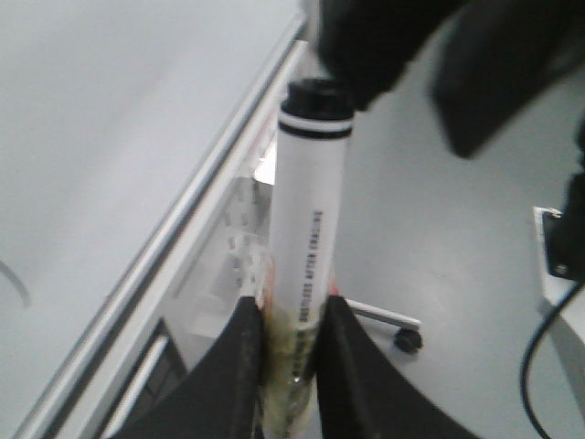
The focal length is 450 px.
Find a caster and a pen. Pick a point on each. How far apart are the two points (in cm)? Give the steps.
Caster: pixel (407, 340), depth ≈ 105.4 cm
Pen: pixel (312, 200), depth ≈ 8.7 cm
Difference in the image plane ≈ 41.7 cm
Depth difference = 105.4 - 8.7 = 96.7 cm
Total distance = √(difference in the image plane² + depth difference²) = √(41.7² + 96.7²) = 105.3 cm
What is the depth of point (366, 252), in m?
1.266
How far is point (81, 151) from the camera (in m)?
0.247
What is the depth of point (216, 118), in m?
0.394
